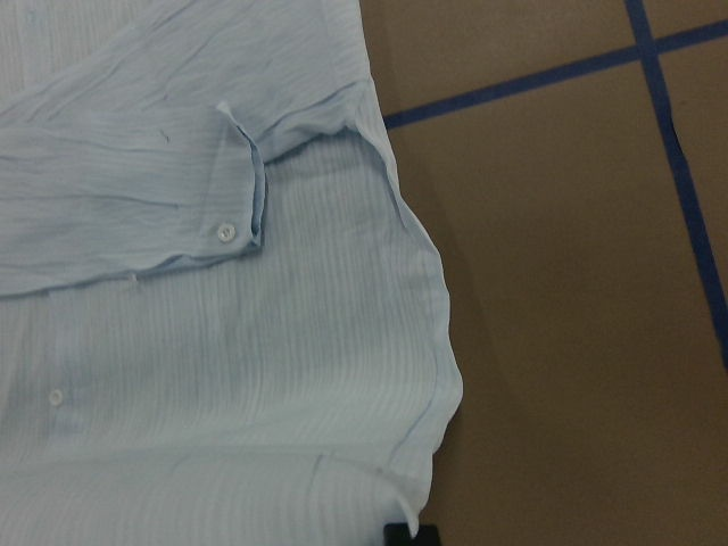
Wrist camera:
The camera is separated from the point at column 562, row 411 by 31 cm.
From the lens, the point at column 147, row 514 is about 23 cm away.
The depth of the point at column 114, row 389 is 37 cm.
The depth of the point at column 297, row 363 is 35 cm.
